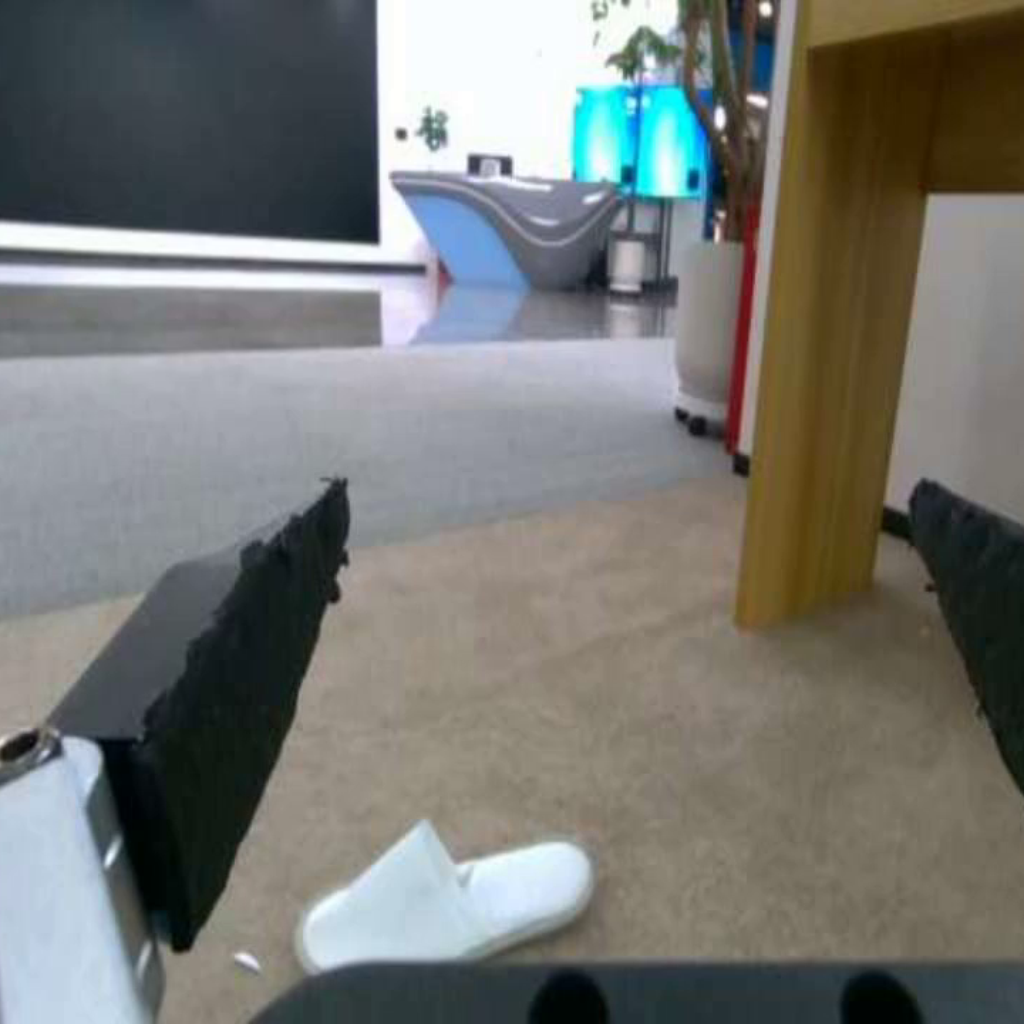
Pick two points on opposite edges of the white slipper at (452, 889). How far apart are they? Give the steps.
Physical size ≈ 25.3 cm
Opposite edges: (313, 902), (593, 877)
Size in the image = sqrt((593 - 313)^2 + (902 - 877)^2) = 281 px
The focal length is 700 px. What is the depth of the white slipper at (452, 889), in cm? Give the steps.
Depth = focal length * physical size / size in the image = 700 * 25.3 / 281 = 63.0 cm
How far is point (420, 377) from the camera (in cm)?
286.9
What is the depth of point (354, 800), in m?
0.757
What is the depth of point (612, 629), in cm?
112.4
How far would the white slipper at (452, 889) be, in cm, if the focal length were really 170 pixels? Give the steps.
Depth = focal length * physical size / size in the image = 170 * 25.3 / 281 = 15.3 cm
